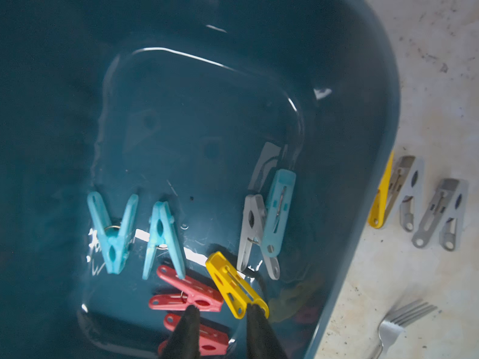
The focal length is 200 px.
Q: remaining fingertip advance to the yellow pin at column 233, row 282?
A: 44 millimeters along the approach axis.
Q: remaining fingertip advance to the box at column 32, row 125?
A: 29 millimeters along the approach axis.
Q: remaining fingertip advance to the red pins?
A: 42 millimeters along the approach axis.
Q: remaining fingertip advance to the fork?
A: 55 millimeters along the approach axis.
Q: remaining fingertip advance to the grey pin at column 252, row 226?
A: 58 millimeters along the approach axis.
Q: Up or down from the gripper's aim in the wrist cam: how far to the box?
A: You need 71 millimeters up.
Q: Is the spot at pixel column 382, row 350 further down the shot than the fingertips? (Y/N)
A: Y.
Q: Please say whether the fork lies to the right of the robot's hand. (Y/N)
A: Y
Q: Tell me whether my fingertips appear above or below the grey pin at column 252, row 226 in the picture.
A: In the picture, the fingertips are below the grey pin at column 252, row 226.
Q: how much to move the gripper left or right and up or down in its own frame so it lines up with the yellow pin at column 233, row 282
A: Move the gripper 5 millimeters right and 38 millimeters down.
